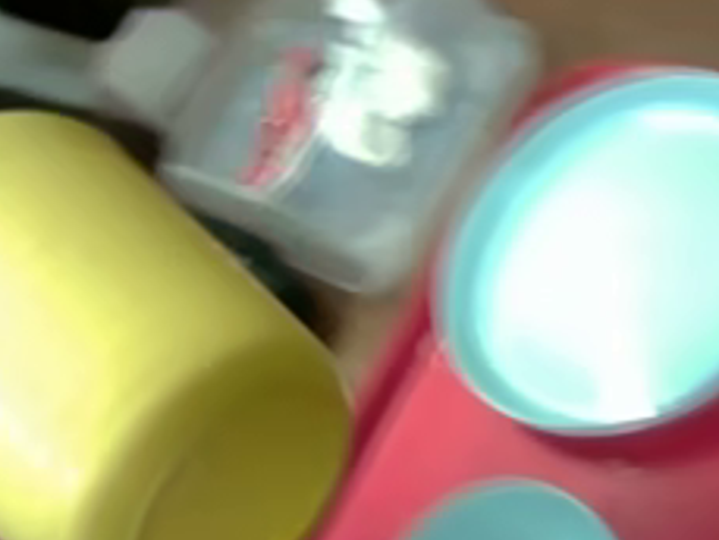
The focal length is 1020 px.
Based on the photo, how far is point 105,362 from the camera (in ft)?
0.521

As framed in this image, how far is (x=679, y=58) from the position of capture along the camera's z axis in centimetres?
51.3

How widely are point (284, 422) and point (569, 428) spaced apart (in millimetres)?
279

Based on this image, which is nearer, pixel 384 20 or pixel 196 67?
pixel 384 20

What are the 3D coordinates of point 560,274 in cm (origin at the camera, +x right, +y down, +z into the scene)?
(9.7, 0.2, 48.7)

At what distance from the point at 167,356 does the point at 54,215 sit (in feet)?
0.124

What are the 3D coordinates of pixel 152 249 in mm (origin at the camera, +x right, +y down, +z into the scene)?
(-35, -4, 176)

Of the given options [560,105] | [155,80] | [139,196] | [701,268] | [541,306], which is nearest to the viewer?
[139,196]

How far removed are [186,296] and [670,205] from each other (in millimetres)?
343

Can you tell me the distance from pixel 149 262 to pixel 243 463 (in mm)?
37

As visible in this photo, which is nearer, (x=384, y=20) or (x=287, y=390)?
(x=287, y=390)

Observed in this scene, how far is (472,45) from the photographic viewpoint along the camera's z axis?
56.8 centimetres

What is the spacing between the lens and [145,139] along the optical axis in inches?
10.86

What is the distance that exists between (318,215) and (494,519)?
18.9 centimetres

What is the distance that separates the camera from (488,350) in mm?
488

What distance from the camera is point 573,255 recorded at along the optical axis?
0.486 m

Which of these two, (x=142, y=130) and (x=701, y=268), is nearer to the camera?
(x=142, y=130)

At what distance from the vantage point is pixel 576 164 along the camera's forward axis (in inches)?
20.02

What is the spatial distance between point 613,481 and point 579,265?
0.358ft

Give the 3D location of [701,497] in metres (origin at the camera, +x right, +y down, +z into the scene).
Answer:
(0.133, 0.088, 0.394)

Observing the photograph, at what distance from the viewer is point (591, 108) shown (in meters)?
0.503

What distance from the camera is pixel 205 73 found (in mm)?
796

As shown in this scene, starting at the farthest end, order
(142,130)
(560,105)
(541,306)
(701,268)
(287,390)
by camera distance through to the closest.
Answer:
(560,105), (541,306), (701,268), (142,130), (287,390)
